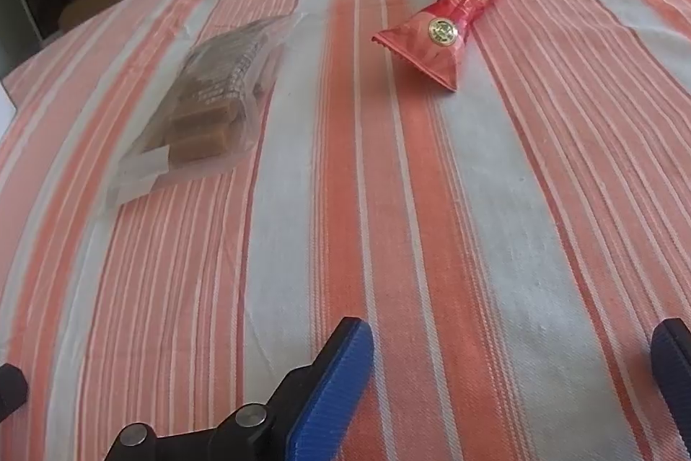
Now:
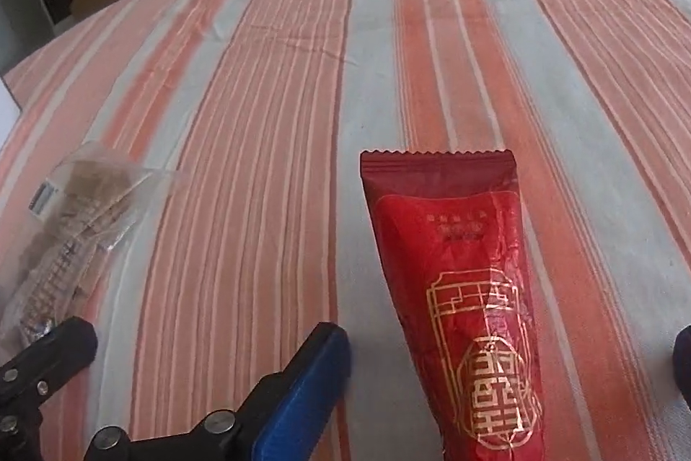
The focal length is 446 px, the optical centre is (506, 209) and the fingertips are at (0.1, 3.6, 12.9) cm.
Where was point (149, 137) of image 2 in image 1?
[124, 124]
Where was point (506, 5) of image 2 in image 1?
out of view
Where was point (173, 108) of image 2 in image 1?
[145, 98]
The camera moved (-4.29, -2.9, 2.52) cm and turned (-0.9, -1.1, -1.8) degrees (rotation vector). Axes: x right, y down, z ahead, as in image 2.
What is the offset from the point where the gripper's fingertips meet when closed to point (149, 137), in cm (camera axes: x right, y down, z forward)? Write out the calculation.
Same point in image 1: (124, 124)
Lens distortion: too large to triangulate
Depth by eye ≈ 17.8 cm
Right of the camera ≈ -18.9 cm
Down from the camera ≈ -3.8 cm
From the fingertips = (right, down, depth) − fingertips = (-18.9, -3.8, 17.8) − (0.1, 3.6, 12.9) = (-19.0, -7.4, 4.9) cm
If I closed now, would that point be between the fingertips? no
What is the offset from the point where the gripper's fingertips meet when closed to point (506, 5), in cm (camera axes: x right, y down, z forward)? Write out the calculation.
Same point in image 1: out of view, so can't triangulate
Depth by eye ≈ 23.2 cm
Right of the camera ≈ 0.0 cm
Down from the camera ≈ -11.5 cm
From the fingertips = (right, down, depth) − fingertips = (0.0, -11.5, 23.2) − (0.1, 3.6, 12.9) = (-0.1, -15.1, 10.3) cm
If I closed now, would that point be between the fingertips? no
